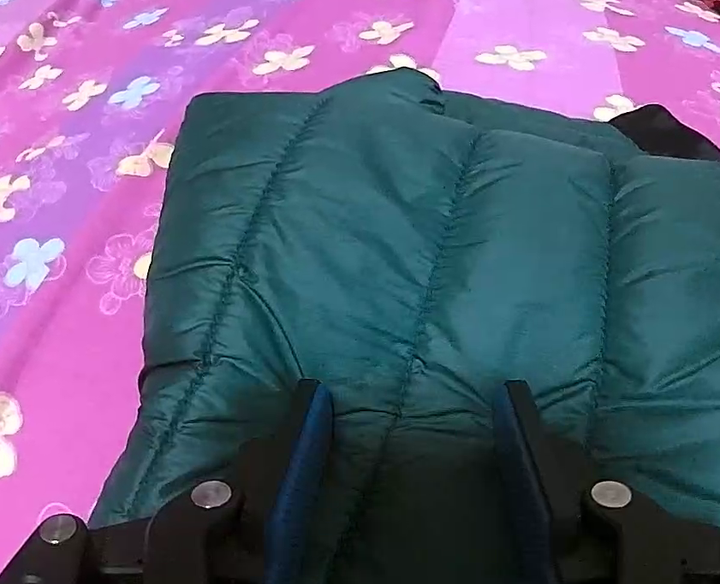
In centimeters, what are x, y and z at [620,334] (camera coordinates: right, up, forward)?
(6.0, -1.1, 11.1)

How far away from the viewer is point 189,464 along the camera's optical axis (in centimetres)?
10.6

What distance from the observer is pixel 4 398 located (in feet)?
0.57

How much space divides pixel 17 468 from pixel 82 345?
0.187 ft

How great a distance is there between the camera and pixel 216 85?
0.30 meters

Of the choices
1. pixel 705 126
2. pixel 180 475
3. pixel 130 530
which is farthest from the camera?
pixel 705 126

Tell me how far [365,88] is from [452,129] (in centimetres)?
4.6

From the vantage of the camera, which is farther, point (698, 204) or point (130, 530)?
point (698, 204)

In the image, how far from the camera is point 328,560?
9.6 cm

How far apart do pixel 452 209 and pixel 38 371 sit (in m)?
0.17

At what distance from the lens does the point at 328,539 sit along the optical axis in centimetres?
9.8

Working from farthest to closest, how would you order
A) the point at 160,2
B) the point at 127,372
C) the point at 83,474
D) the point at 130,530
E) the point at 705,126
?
the point at 160,2, the point at 705,126, the point at 127,372, the point at 83,474, the point at 130,530

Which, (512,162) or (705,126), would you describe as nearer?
(512,162)

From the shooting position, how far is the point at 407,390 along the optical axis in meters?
0.11

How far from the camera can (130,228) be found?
0.23 m

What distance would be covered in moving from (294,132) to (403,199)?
0.141 feet

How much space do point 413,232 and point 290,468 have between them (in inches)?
2.71

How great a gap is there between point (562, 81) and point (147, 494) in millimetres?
289

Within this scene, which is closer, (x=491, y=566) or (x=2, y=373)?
(x=491, y=566)

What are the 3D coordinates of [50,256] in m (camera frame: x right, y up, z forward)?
(-0.151, 0.015, 0.224)

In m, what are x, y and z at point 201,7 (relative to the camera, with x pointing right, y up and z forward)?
(-0.147, 0.248, 0.404)

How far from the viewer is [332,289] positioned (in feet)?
0.41

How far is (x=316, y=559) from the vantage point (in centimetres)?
9.6
